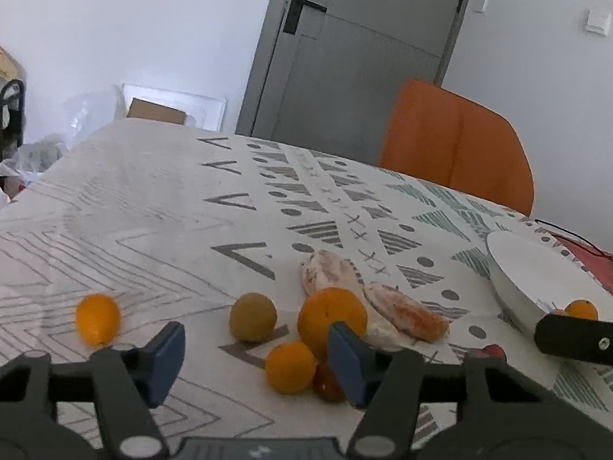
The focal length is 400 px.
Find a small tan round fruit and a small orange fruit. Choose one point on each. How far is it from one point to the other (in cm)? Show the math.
Small tan round fruit: at (252, 314), depth ~ 20.7 cm
Small orange fruit: at (290, 365), depth ~ 18.3 cm
Difference across the image ~ 2.8 cm
Depth difference = 20.7 - 18.3 = 2.4 cm
Total distance = sqrt(difference across the image**2 + depth difference**2) = sqrt(2.8**2 + 2.4**2) = 3.7 cm
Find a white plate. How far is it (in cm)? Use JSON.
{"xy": [532, 278], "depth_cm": 36.3}
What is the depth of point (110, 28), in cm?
144.1
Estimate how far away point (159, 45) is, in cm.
151.3
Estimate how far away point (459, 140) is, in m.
0.867
